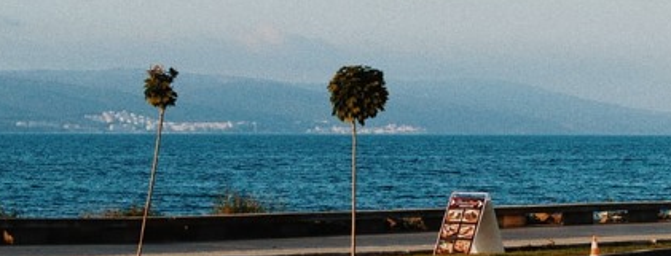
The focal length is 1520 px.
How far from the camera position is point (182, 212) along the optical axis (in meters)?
60.5

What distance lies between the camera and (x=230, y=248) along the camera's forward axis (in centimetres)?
2725

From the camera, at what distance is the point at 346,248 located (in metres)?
27.2

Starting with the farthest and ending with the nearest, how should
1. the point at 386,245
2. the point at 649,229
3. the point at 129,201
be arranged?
the point at 129,201 > the point at 649,229 > the point at 386,245

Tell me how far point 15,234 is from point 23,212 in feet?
107

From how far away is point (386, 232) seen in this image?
33.0 metres

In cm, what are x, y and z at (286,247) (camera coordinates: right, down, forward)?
(-90, 218, 2780)

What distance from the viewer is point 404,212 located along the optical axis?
33.2m

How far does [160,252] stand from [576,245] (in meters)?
7.69

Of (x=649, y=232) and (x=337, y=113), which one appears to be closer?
(x=337, y=113)

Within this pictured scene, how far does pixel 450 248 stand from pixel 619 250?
2960 mm

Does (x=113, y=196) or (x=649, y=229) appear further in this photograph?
(x=113, y=196)

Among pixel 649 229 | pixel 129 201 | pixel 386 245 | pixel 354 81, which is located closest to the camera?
pixel 354 81

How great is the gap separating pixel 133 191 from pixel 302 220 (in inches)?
1909

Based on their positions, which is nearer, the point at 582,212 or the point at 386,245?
the point at 386,245

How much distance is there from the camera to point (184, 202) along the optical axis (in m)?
68.6

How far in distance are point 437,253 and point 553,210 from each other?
12125 mm

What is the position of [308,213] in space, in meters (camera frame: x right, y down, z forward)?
(-0.56, 1.80, 31.81)

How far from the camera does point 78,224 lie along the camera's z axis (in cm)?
2855

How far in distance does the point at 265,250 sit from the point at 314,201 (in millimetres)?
45054

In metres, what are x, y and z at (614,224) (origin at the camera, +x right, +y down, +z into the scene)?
(6.78, 2.36, 36.86)

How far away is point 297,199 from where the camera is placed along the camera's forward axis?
7306 centimetres

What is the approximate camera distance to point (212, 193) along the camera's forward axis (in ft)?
255
